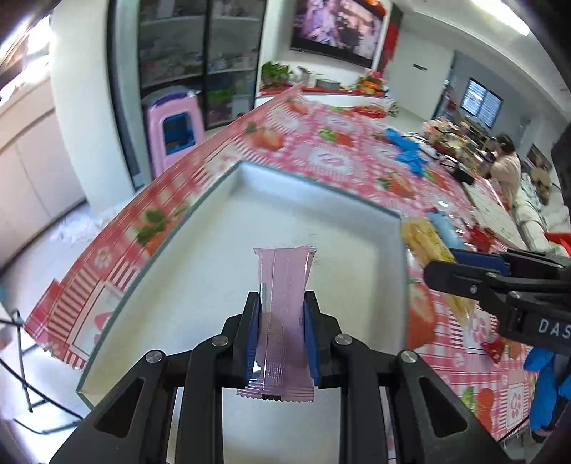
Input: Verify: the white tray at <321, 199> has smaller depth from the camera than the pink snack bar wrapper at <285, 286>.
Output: no
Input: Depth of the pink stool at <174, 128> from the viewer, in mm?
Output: 1105
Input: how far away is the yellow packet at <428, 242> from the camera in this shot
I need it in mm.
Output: 124
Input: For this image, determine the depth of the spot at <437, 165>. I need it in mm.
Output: 473
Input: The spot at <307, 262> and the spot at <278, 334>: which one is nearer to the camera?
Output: spot at <278, 334>
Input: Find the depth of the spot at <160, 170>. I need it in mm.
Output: 1018
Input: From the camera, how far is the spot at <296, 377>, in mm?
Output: 95
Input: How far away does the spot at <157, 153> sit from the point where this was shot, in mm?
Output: 945
